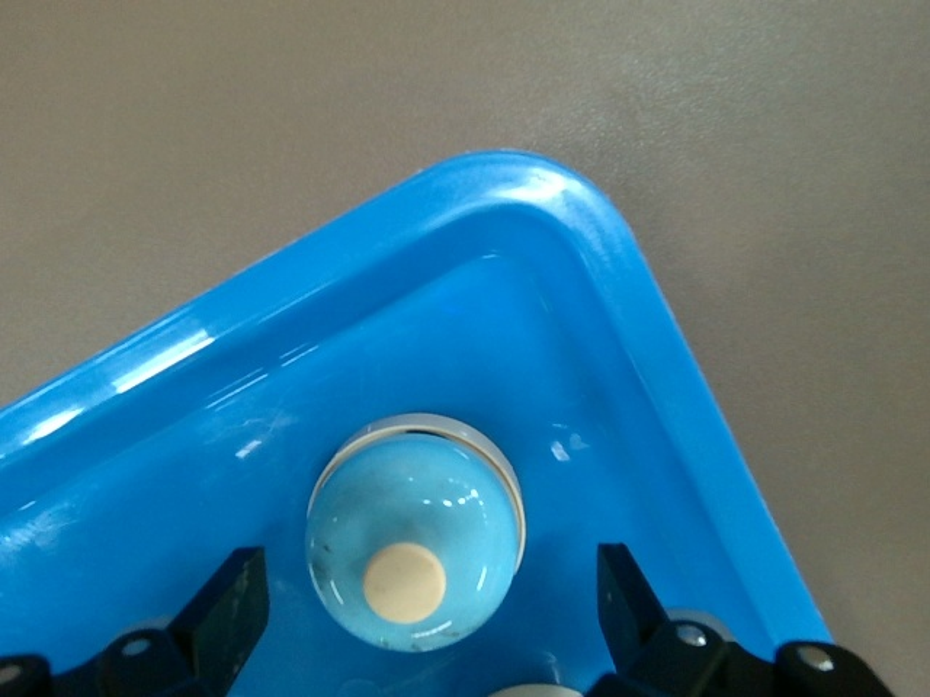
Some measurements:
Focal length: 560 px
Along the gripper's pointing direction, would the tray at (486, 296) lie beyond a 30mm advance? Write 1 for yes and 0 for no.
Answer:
0
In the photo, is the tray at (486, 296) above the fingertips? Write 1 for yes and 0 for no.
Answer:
1
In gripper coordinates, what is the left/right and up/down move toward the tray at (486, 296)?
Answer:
Right 1.6cm / up 7.5cm
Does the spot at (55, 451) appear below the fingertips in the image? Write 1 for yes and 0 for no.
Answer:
0
